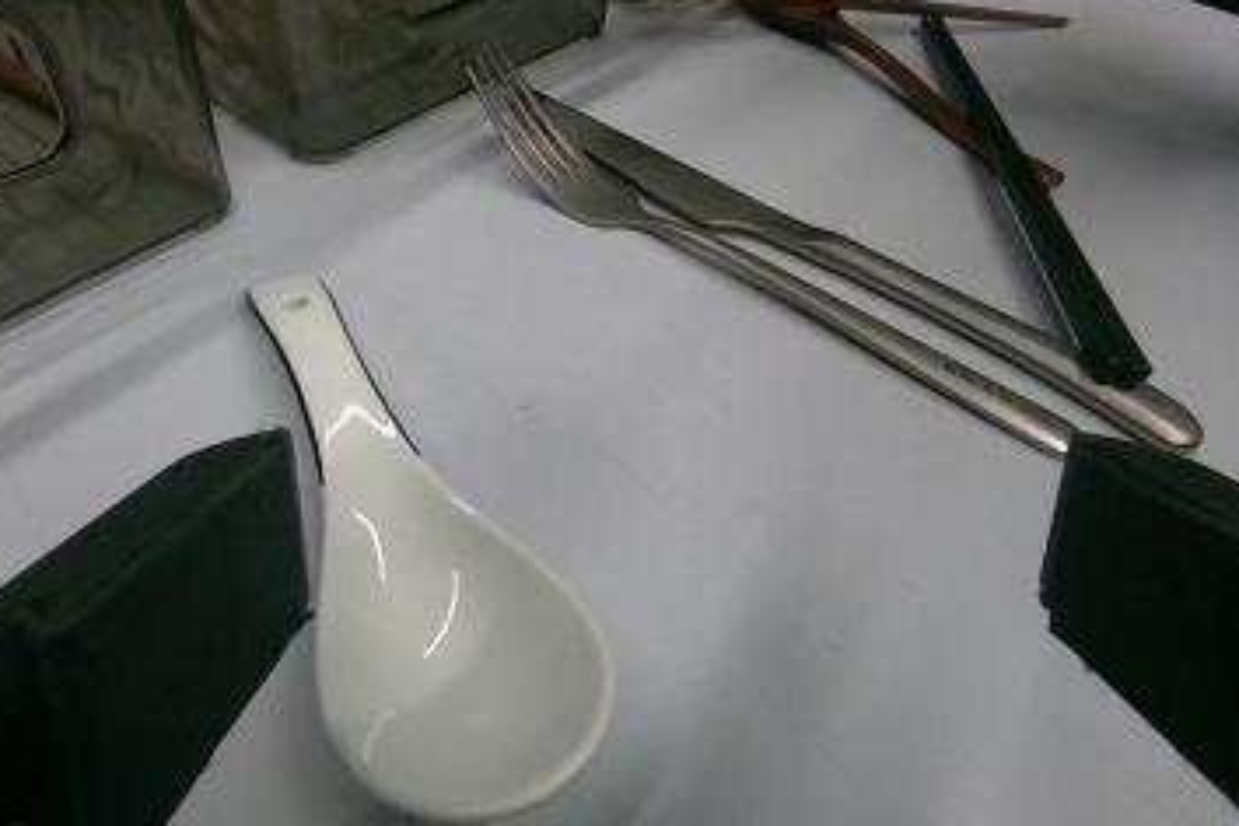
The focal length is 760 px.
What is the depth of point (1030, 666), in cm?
14.8
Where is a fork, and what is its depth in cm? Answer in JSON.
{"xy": [586, 194], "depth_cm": 22.3}
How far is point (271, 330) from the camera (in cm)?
16.0
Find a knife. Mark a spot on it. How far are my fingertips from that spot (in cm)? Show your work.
Where the fingertips would meet: pixel (670, 456), depth ~ 11.4 cm
Knife: pixel (694, 194), depth ~ 22.8 cm
Ahead = object depth - fingertip depth = 22.8 - 11.4 = 11.4 cm
Right of the fingertips ~ 1.7 cm
Down from the fingertips ~ -7.1 cm
Total distance = sqrt(ahead**2 + right**2 + down**2) = sqrt(11.4**2 + 1.7**2 + (-7.1)**2) = 13.5 cm
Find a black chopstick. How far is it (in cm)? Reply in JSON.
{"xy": [1114, 358], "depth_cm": 19.6}
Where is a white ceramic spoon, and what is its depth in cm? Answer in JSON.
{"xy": [463, 656], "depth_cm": 12.3}
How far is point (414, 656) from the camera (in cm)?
12.2
